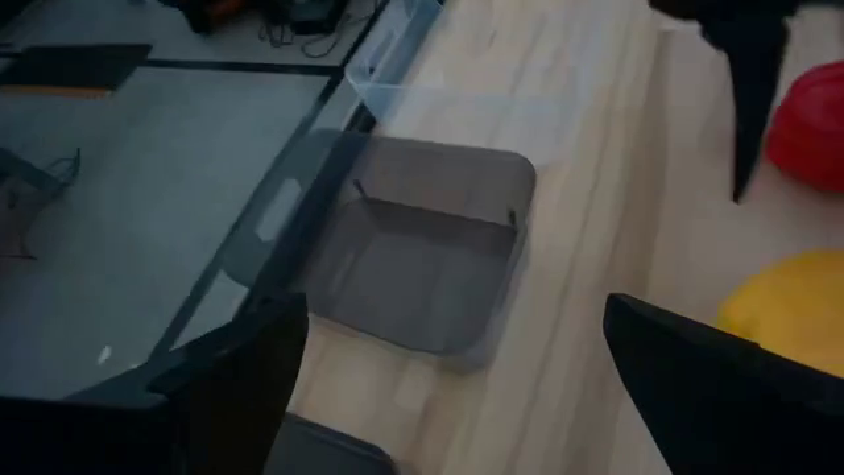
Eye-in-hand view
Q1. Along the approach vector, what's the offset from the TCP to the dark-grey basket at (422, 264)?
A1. 22.2 cm

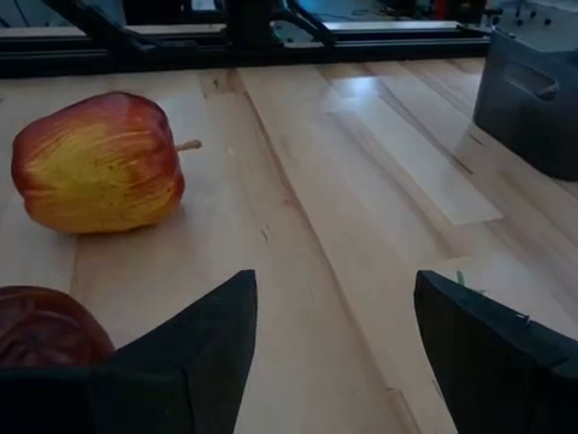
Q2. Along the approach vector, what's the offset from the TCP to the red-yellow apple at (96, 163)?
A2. 9.4 cm

